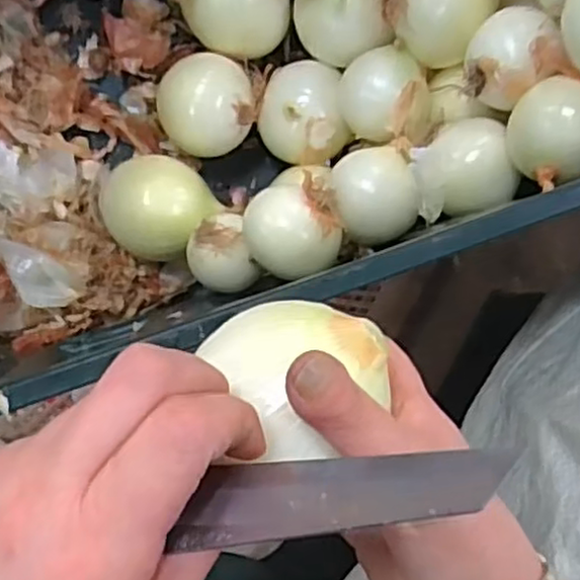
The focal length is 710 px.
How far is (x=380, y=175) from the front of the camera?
1.775 ft

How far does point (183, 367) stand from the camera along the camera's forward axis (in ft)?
0.650

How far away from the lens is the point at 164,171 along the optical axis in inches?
23.75

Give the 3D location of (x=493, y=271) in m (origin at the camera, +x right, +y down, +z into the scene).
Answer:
(0.373, -0.030, 1.299)

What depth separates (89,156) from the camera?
643 mm

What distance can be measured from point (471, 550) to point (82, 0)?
23.04 inches

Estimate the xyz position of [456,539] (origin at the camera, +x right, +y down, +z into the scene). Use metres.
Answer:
(0.053, 0.080, 0.221)

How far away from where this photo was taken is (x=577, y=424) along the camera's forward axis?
428 mm

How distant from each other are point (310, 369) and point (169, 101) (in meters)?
0.448

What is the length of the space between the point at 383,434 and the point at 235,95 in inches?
17.42

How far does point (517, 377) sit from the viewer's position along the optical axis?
51.3cm

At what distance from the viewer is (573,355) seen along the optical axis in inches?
19.03

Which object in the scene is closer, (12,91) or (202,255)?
(202,255)

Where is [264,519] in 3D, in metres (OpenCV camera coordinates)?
(-0.006, 0.060, 0.180)

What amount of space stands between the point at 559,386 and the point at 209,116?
35.1 centimetres

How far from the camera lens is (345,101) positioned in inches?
23.03

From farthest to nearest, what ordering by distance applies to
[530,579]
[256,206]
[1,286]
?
1. [1,286]
2. [256,206]
3. [530,579]

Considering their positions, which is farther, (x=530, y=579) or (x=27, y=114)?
(x=27, y=114)

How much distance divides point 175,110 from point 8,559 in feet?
1.577

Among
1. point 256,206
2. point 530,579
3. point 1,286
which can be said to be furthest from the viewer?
point 1,286

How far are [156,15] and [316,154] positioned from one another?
192mm

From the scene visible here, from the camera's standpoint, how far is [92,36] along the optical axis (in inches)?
25.31
